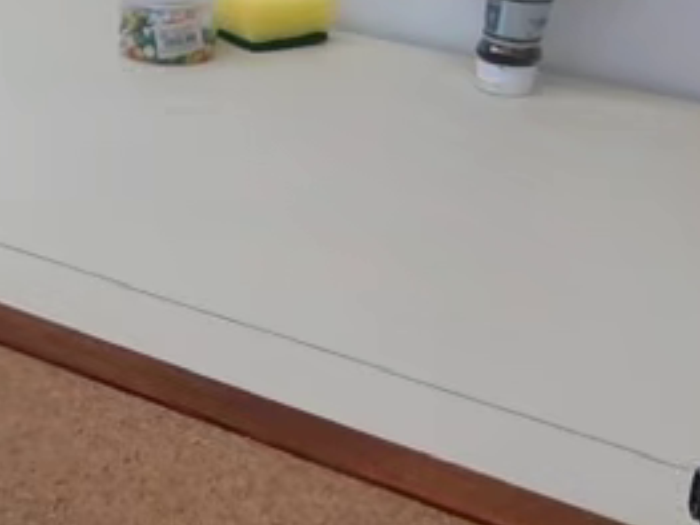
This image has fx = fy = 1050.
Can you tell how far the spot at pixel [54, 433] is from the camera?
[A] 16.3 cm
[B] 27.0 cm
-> [B]
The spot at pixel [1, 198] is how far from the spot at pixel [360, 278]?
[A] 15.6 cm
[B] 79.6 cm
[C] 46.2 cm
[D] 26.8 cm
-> [A]
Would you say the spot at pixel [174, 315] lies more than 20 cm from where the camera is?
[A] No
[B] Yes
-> [B]
